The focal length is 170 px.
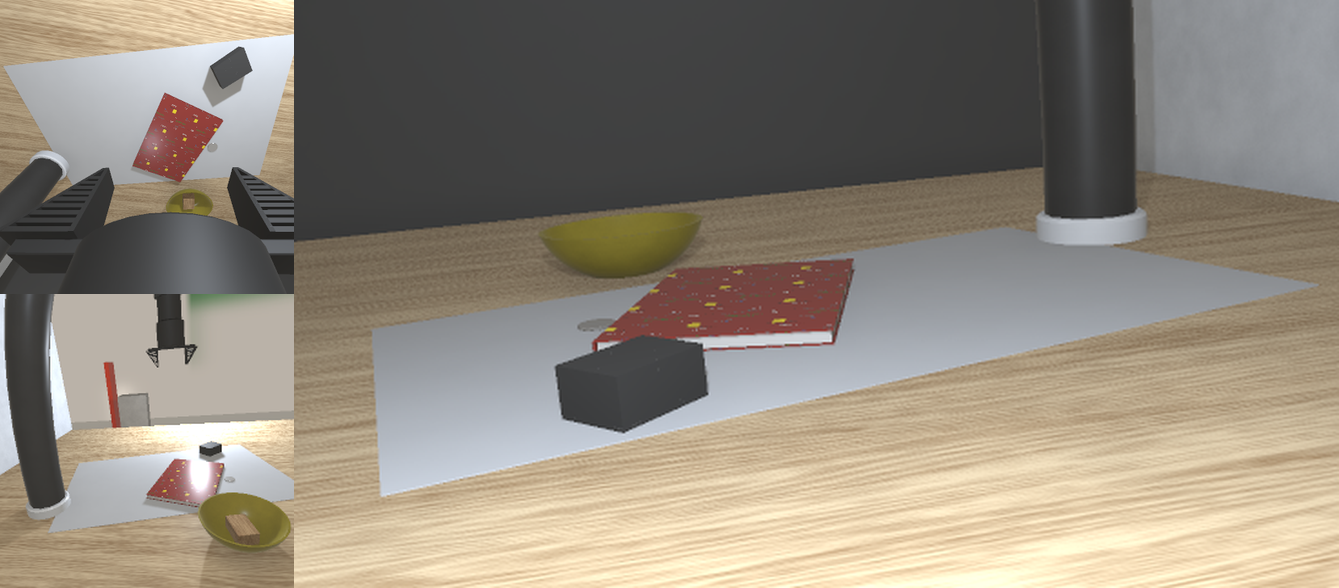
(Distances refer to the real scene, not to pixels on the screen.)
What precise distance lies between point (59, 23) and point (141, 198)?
1.482ft

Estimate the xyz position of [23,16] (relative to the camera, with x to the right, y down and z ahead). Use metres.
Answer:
(-0.199, -0.214, 0.312)

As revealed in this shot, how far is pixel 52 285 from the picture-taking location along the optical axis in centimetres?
69.8

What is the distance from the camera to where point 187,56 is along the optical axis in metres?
0.307

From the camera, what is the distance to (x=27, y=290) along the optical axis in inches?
27.07

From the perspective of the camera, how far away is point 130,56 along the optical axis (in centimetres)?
32.1

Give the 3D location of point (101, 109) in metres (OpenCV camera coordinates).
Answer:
(-0.095, -0.081, 0.386)

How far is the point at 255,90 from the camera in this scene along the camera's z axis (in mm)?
322

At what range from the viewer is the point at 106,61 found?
33.1cm

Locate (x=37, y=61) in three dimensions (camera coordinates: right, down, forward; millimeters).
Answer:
(-199, -158, 349)

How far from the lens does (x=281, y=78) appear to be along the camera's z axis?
0.303 m

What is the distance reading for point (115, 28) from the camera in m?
0.301

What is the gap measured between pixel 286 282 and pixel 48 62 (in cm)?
117.5

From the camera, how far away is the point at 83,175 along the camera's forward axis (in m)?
0.506

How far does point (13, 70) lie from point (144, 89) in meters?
0.250
